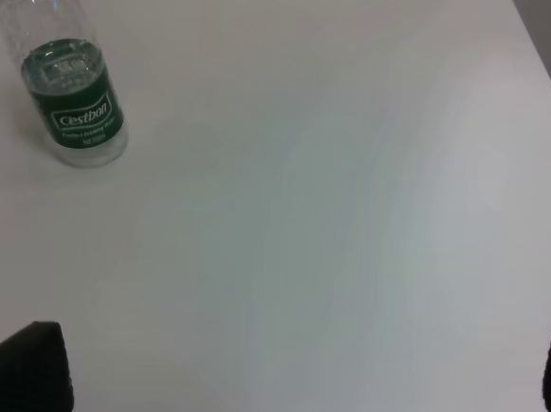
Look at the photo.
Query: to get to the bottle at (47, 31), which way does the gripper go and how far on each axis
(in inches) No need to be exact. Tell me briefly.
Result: To get to the bottle at (47, 31): 6 inches left, 2 inches up and 10 inches forward.
